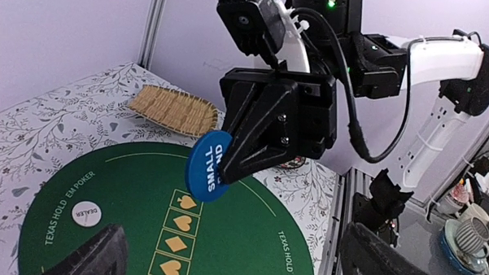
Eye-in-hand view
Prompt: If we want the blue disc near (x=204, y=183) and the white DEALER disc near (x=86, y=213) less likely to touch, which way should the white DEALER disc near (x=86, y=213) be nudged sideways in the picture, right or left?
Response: Left

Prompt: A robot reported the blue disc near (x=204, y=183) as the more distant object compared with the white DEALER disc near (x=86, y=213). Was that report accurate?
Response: No

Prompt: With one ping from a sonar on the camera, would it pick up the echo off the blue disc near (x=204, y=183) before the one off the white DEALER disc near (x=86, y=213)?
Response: Yes

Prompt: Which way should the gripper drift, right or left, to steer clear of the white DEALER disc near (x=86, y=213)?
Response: Right

